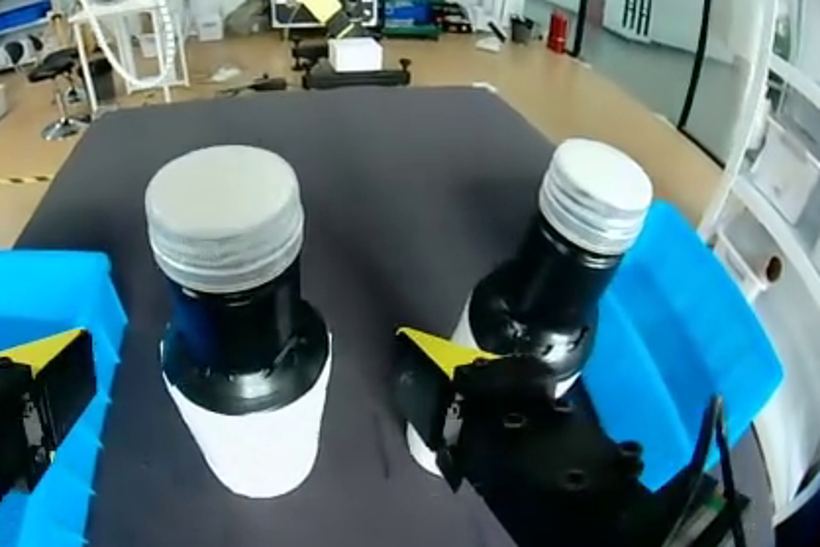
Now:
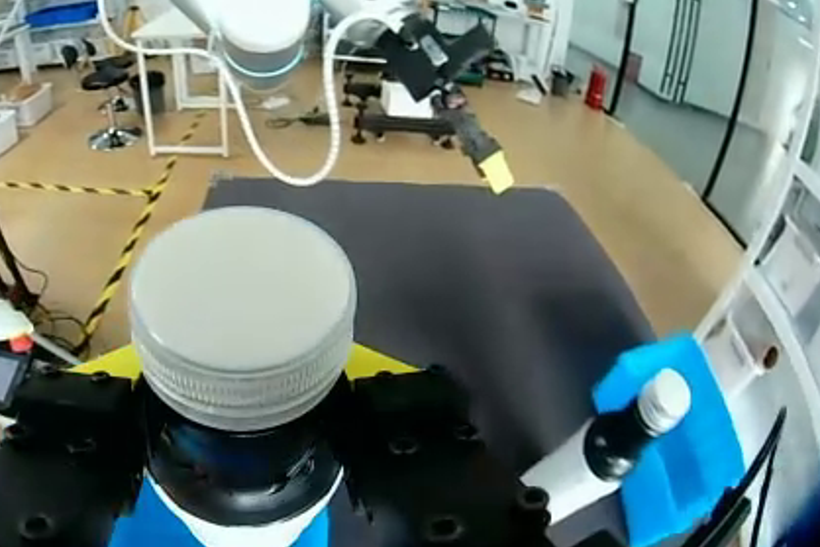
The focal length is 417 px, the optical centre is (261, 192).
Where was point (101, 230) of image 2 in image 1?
hidden
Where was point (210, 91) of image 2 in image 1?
[156, 71]
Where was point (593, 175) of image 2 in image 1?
[560, 114]
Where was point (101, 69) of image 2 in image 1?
[48, 62]
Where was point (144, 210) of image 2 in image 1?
hidden
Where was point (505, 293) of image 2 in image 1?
[408, 181]
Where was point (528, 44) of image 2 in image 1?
out of view
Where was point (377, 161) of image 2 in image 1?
hidden
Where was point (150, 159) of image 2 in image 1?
hidden
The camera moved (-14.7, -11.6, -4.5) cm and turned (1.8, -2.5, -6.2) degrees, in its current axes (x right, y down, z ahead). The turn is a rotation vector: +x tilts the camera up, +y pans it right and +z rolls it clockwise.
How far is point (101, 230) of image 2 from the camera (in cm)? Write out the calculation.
Match in image 1: hidden, so can't triangulate
Depth by eye ~ 176.2 cm
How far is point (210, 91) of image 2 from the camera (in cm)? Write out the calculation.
Match in image 1: (156, 71)
Lens distortion: small
Without the rotation = (156, 71) rotated by (-1.8, 2.5, 6.2) degrees = (189, 77)
Disparity in x = 189 - 210 = -21 px
Pixels from centre = 189 - 261 = -72 px
Depth = (focal length * move right - pixels from centre * move ahead) / disparity = (417 * (-14.7) - (-72) * (-4.5)) / (-21) = (-6129.9 - 324) / (-21) = -6453.9 / (-21) = 307.3 cm
